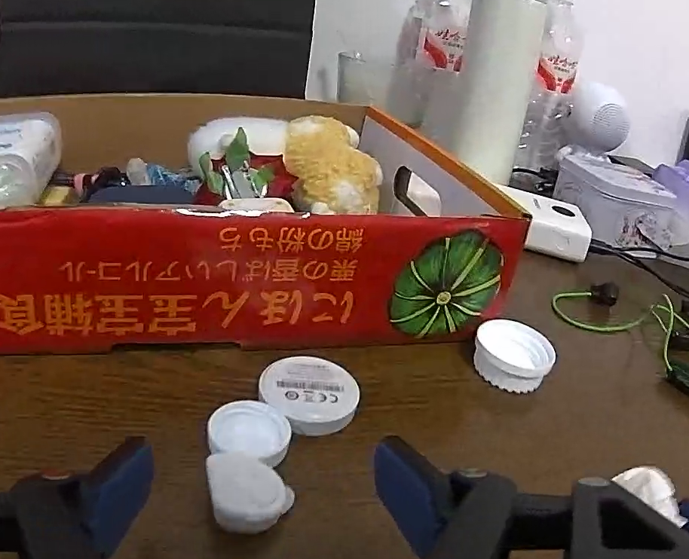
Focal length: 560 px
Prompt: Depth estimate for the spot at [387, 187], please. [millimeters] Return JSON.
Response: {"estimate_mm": 400}

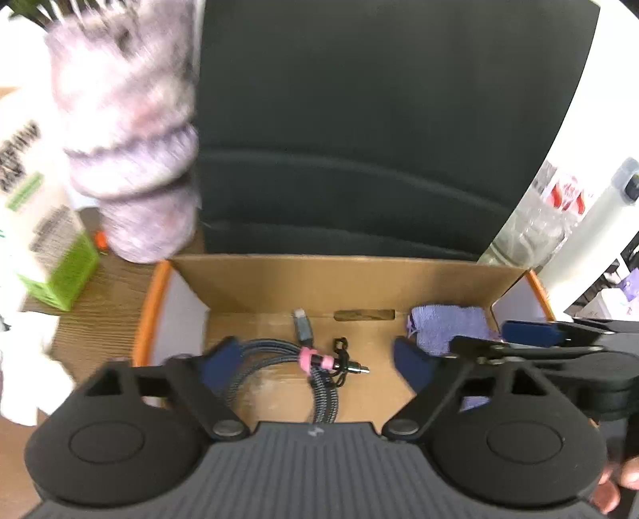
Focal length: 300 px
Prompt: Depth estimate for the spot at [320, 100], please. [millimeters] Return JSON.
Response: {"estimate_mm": 165}

